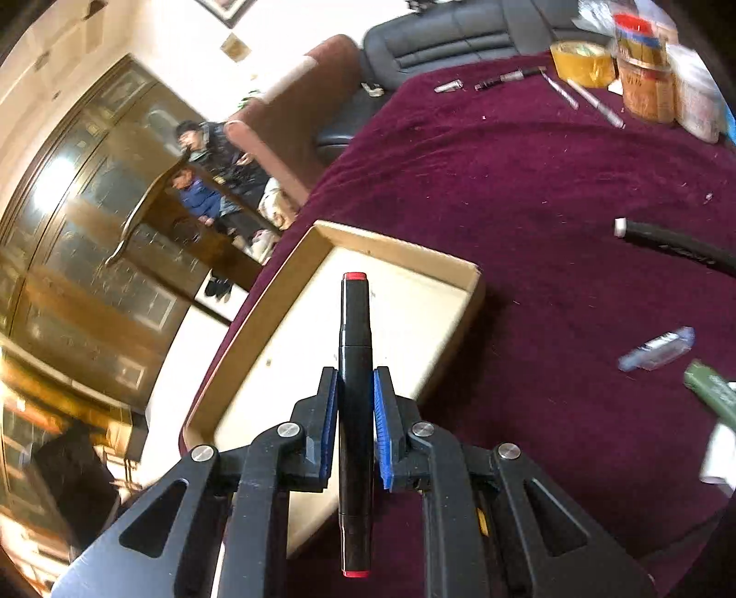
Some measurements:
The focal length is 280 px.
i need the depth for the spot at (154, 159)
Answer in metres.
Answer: Seen from the camera, the spot at (154, 159) lies at a depth of 2.17 meters.
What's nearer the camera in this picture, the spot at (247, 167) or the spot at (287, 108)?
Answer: Between the spot at (287, 108) and the spot at (247, 167), the nearer to the camera turns out to be the spot at (287, 108).
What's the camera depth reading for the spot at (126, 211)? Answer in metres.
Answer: The spot at (126, 211) appears at a camera distance of 2.16 meters.
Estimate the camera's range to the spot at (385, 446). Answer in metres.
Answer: The spot at (385, 446) has a depth from the camera of 0.07 meters.
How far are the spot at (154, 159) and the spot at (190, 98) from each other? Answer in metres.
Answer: Between the spot at (154, 159) and the spot at (190, 98), the distance is 0.78 meters.
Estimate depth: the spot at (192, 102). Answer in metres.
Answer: Along the camera's viewing axis, the spot at (192, 102) is 2.16 meters out.
